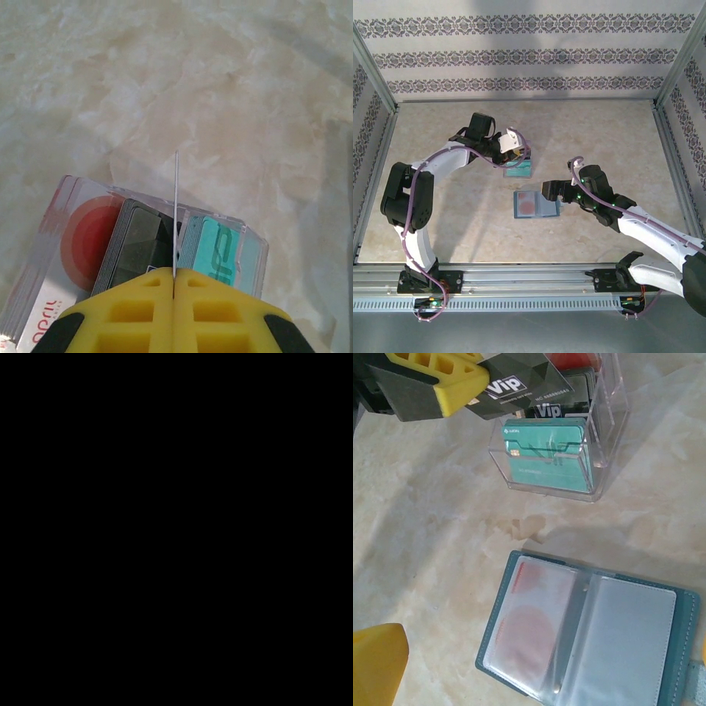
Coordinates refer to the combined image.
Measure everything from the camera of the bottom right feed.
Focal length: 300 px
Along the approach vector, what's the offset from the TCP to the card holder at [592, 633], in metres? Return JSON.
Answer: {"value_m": 0.087}
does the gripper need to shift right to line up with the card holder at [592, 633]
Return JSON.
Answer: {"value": true}
